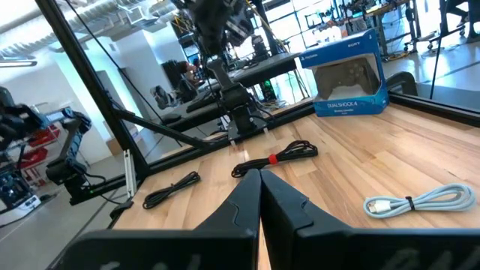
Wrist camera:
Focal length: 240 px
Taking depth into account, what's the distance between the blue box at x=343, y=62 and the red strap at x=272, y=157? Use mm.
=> 291
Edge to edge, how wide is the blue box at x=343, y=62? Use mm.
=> 160
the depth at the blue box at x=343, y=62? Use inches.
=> 22.9
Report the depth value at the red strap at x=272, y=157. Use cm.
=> 53.1
